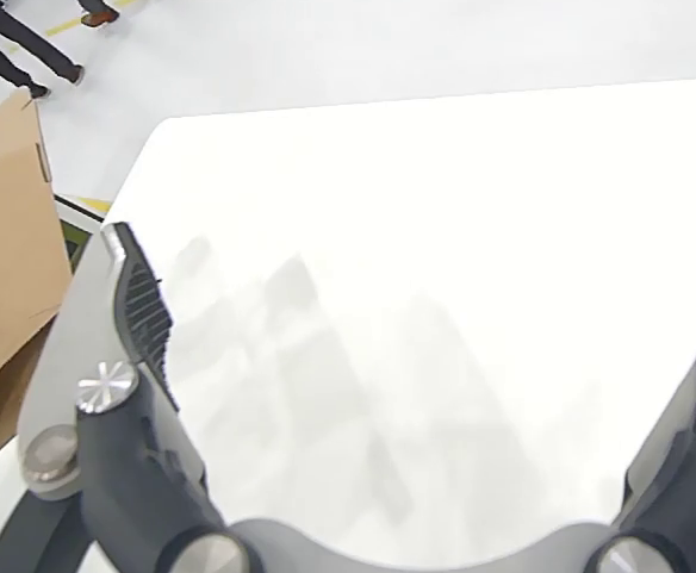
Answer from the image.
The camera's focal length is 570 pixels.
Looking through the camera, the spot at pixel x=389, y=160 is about 48.9 cm away.
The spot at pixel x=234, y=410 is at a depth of 49.4 cm.
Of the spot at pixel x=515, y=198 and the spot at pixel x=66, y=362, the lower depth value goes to the spot at pixel x=66, y=362.
